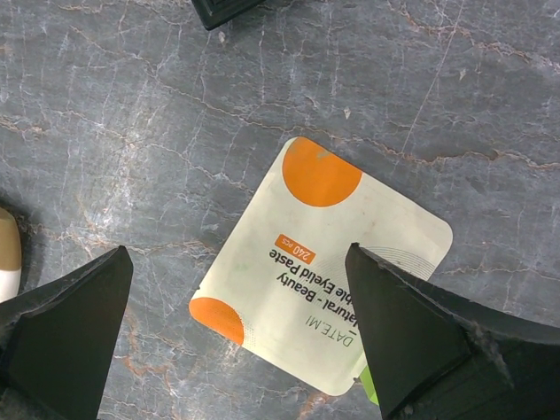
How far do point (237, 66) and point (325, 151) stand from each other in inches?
2.42

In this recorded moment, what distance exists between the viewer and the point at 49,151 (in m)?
0.19

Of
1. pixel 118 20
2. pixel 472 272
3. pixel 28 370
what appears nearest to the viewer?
pixel 28 370

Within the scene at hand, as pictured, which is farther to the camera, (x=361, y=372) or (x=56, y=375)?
(x=361, y=372)

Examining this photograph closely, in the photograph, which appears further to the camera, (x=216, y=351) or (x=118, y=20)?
(x=216, y=351)

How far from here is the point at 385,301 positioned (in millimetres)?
113

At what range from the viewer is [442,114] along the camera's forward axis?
0.20m

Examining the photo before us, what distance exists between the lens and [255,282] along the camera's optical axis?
203mm

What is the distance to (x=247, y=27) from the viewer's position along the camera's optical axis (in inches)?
7.40

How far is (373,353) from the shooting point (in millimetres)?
123

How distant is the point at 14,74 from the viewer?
0.19 metres

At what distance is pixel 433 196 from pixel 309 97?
80mm

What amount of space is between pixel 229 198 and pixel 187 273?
0.155ft

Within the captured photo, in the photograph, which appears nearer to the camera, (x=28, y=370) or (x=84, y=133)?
(x=28, y=370)

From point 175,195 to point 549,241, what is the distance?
0.19 metres

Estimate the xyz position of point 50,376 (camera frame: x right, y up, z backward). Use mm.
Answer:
(-52, -38, -81)

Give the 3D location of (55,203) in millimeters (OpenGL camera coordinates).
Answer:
(-122, 4, -196)

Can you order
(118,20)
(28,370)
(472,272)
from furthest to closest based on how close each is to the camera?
(472,272), (118,20), (28,370)

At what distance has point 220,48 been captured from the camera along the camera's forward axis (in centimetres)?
18.9

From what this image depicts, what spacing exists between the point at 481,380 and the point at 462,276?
151 millimetres

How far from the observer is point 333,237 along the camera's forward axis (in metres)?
0.20

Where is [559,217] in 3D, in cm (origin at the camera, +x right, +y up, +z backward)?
(14.0, -0.4, -20.6)

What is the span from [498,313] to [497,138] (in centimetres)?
14.0
